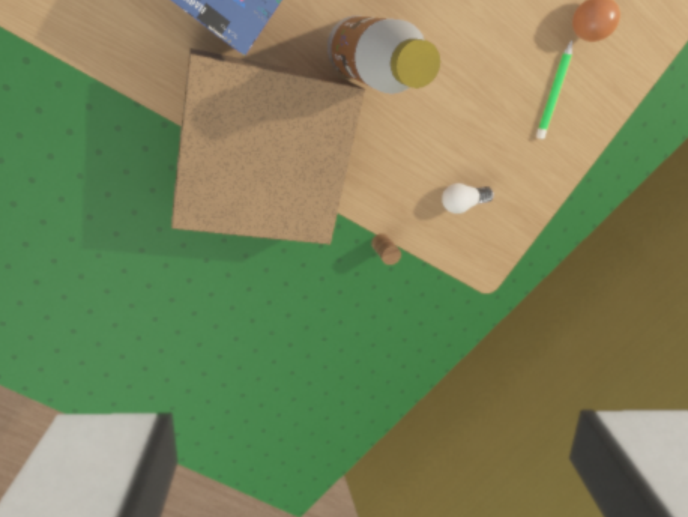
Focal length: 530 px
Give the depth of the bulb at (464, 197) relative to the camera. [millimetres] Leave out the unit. 530
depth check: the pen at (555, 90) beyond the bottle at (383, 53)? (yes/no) yes
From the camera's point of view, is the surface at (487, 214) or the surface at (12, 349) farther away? surface at (487, 214)
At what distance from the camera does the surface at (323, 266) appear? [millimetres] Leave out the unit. 556
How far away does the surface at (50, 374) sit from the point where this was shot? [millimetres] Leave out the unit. 526
